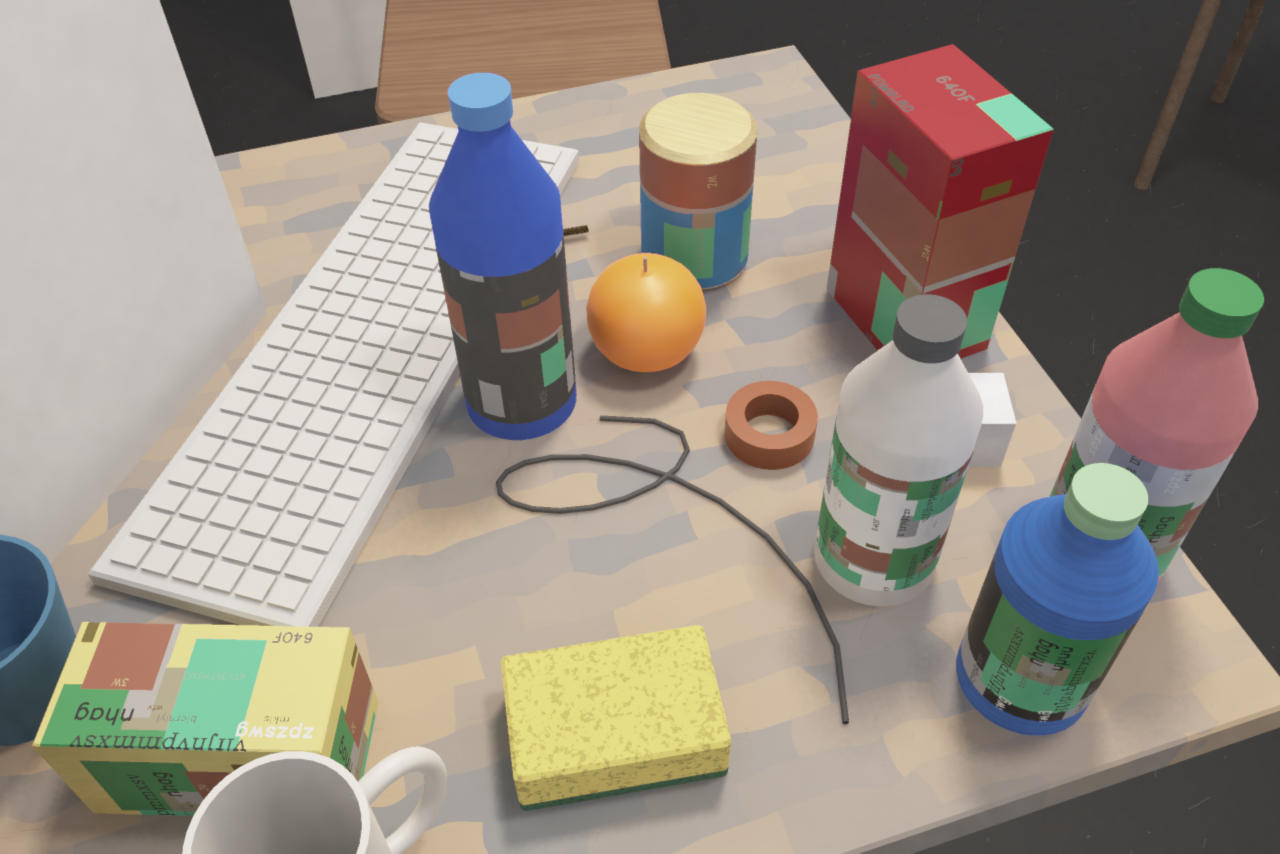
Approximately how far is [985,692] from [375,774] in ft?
0.95

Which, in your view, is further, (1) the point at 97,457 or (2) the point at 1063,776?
(1) the point at 97,457

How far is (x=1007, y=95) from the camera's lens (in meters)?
0.63

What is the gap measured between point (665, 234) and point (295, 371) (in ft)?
0.81

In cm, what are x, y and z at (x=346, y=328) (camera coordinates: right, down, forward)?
(-18.7, -6.3, 73.7)

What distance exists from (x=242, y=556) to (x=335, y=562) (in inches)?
1.97

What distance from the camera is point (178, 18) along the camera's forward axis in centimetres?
273.8

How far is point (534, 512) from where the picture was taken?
0.66m

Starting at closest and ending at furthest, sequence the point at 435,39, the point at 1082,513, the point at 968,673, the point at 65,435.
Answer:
the point at 1082,513
the point at 968,673
the point at 65,435
the point at 435,39

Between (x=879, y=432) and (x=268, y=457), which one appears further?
(x=268, y=457)

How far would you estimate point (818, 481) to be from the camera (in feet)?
2.20

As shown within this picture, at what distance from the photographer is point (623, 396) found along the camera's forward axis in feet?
2.36

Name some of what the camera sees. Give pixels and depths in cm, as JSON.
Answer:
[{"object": "box", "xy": [199, 709], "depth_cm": 50.2}, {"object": "can", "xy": [698, 184], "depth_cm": 71.0}]

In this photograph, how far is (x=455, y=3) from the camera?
1.87 metres

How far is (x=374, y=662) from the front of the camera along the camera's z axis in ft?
1.96

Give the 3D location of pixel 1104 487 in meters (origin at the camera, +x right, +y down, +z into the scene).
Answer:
(0.191, 0.025, 0.475)

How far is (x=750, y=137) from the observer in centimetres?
71.1

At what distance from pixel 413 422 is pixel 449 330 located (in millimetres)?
76
